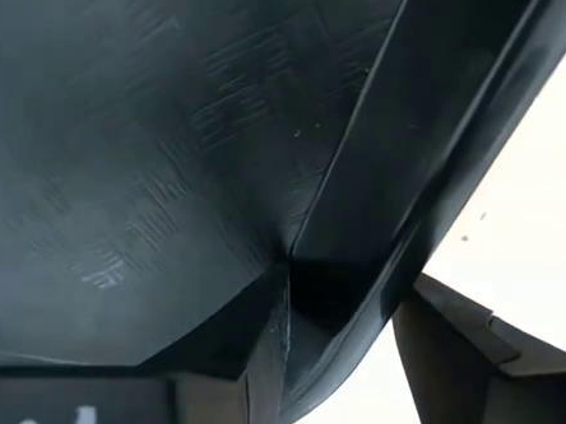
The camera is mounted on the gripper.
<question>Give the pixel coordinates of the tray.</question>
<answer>x=92, y=167</answer>
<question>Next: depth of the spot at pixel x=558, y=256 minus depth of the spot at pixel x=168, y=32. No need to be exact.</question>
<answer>4 centimetres.</answer>
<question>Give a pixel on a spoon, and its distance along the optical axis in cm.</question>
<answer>No spoon in this image.</answer>
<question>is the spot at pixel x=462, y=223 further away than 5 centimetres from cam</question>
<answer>Yes.</answer>
